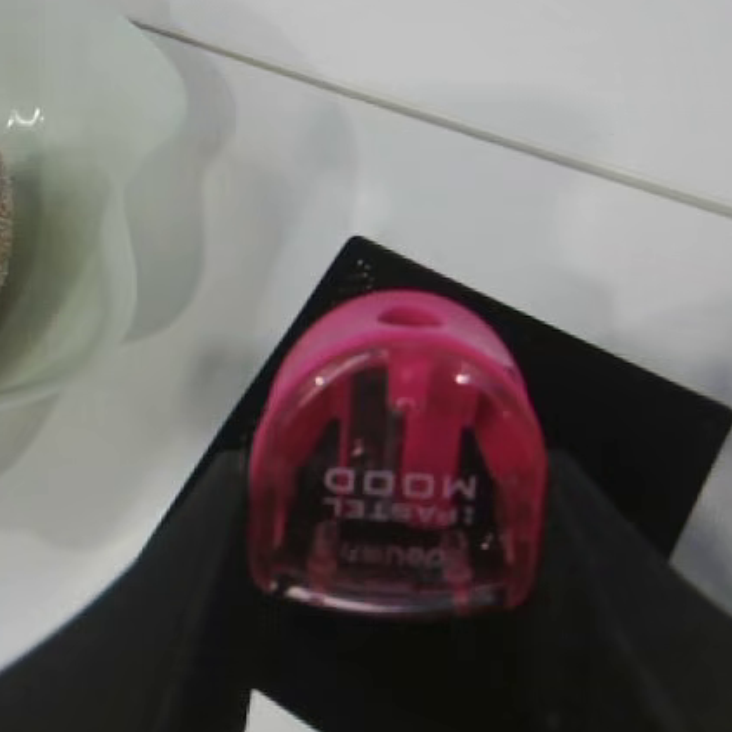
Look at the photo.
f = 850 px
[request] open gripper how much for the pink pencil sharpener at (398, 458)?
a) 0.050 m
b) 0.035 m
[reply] b
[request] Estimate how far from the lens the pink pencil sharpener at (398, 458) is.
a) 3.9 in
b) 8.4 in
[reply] a
